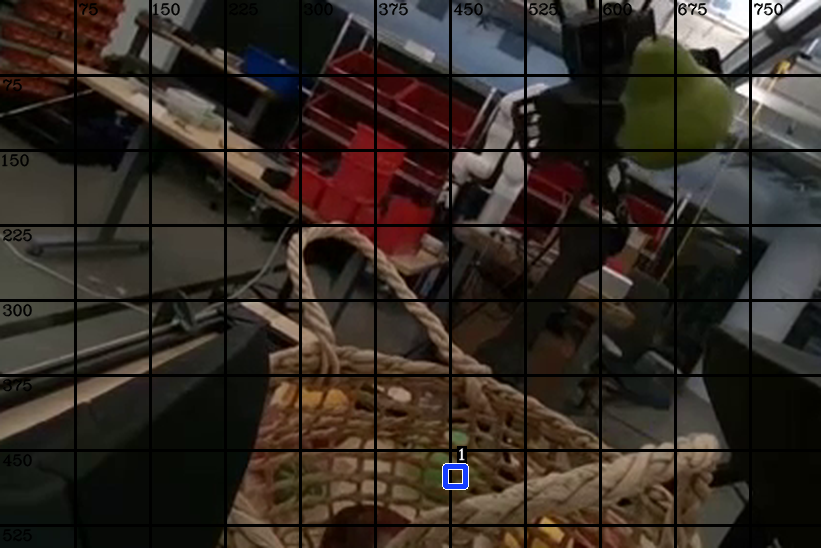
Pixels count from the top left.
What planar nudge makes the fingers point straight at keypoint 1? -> 0.0 cm left and 24.6 cm down
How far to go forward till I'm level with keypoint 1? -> roughly 26.5 cm
